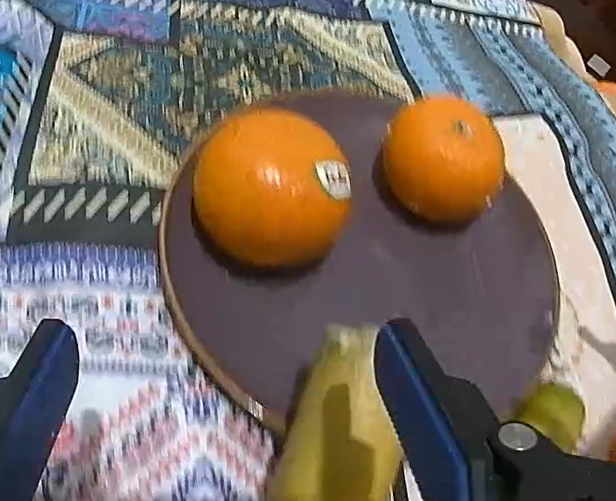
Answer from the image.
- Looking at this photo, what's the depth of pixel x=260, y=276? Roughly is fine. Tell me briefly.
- The distance between the lens and pixel x=260, y=276 is 0.23 meters.
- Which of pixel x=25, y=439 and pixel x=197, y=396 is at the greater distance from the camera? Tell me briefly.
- Seen from the camera, of pixel x=25, y=439 and pixel x=197, y=396 the further one is pixel x=197, y=396.
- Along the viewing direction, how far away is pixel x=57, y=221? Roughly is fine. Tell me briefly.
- Measured from the camera, pixel x=57, y=221 is 0.22 meters away.
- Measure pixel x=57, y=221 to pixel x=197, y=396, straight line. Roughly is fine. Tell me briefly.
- The Euclidean distance from pixel x=57, y=221 to pixel x=197, y=396 measures 0.10 meters.
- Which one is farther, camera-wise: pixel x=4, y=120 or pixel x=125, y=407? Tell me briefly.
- Out of pixel x=4, y=120 and pixel x=125, y=407, the one further from the camera is pixel x=4, y=120.
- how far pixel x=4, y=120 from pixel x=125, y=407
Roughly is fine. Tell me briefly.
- Pixel x=4, y=120 and pixel x=125, y=407 are 0.15 meters apart.
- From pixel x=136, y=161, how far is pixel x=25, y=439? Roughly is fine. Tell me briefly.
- The estimated distance from pixel x=25, y=439 to pixel x=136, y=161 is 0.19 meters.
